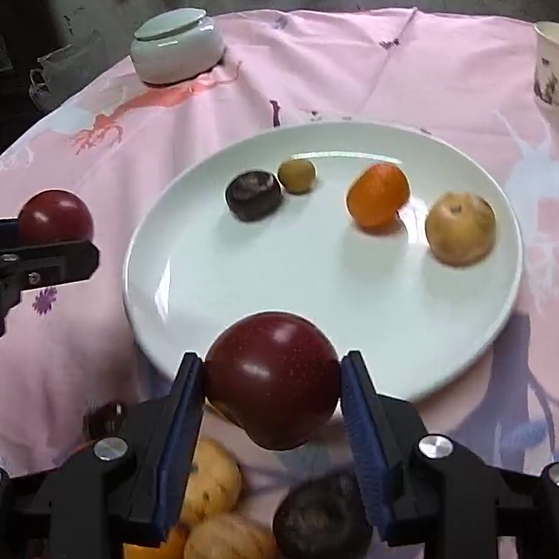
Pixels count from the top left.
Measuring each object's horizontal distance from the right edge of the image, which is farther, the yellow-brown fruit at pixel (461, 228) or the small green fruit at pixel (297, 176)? The small green fruit.
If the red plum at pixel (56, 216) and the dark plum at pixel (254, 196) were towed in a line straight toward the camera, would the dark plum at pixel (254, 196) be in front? No.
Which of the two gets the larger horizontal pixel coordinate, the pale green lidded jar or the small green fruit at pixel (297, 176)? The small green fruit.
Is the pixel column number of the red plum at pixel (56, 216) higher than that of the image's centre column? No.
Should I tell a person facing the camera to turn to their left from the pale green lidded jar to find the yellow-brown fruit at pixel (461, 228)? Yes.
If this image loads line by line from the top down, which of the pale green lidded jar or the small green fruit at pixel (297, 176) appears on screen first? The pale green lidded jar.
